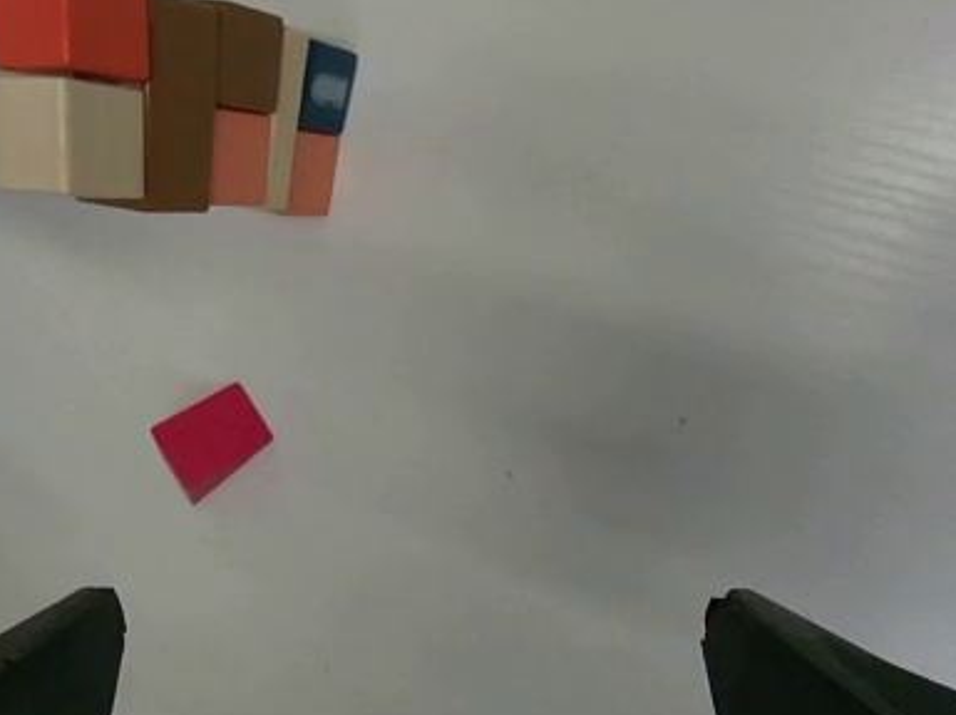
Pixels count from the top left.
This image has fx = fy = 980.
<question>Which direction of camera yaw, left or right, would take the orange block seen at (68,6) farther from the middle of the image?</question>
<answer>right</answer>
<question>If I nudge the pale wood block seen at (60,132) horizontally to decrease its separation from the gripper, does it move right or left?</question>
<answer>right</answer>
